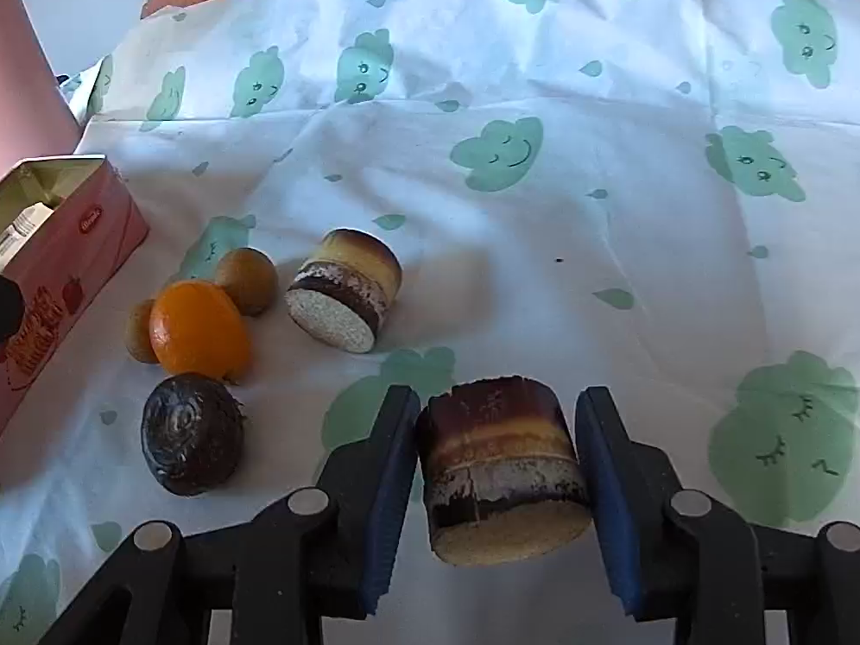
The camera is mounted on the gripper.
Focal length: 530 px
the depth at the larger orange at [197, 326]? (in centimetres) 15.3
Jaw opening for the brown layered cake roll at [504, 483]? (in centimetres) 3.0
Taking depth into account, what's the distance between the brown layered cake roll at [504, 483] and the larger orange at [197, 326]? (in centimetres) 11.9
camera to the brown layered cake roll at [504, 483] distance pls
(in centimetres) 9.0
